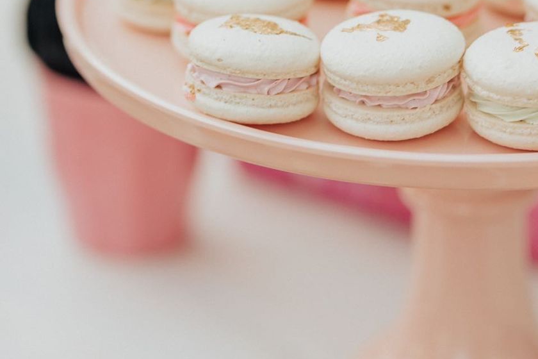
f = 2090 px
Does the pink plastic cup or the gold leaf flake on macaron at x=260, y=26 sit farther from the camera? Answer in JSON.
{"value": "pink plastic cup"}

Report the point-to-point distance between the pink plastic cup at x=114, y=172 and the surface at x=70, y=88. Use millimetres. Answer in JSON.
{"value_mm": 45}

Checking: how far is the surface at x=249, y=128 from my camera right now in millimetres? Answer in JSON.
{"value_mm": 634}

